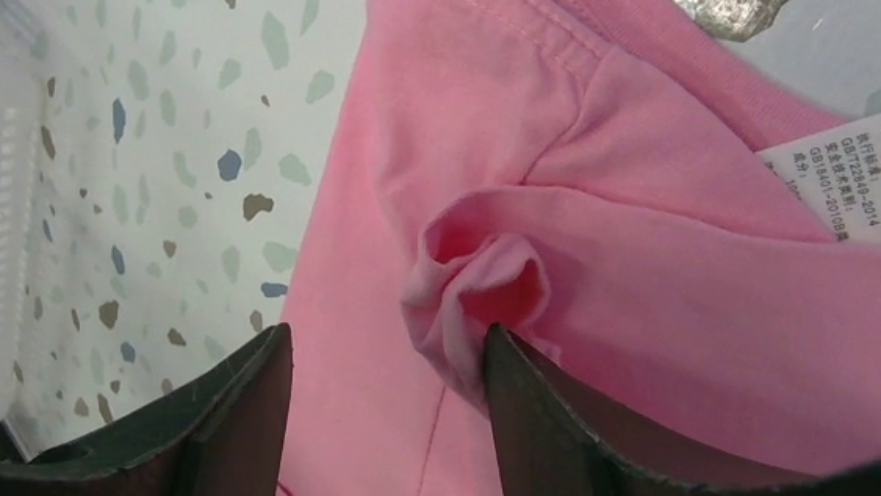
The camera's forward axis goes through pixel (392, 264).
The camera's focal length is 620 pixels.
### Give me the position of the size label, taking the gripper's closed fingertip point as the reference, in cm along the camera axes (x right, y down, z forward).
[9.1, -3.8, -2.5]

